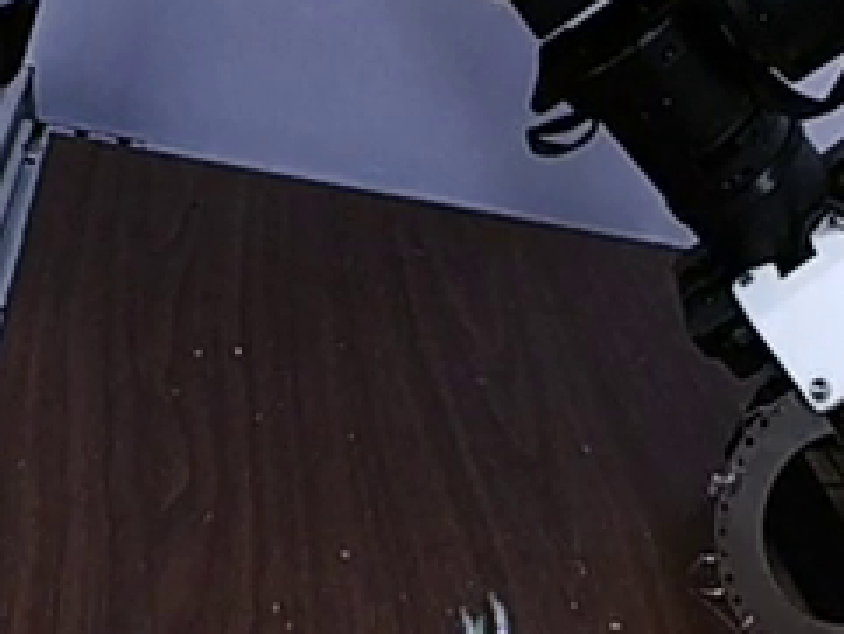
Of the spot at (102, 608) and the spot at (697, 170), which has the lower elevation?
The spot at (102, 608) is lower.
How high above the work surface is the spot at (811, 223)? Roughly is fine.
It's 22 centimeters up.
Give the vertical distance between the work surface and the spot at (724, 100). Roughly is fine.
It's 25 centimeters up.
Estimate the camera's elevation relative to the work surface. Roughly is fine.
It's 37 centimeters up.
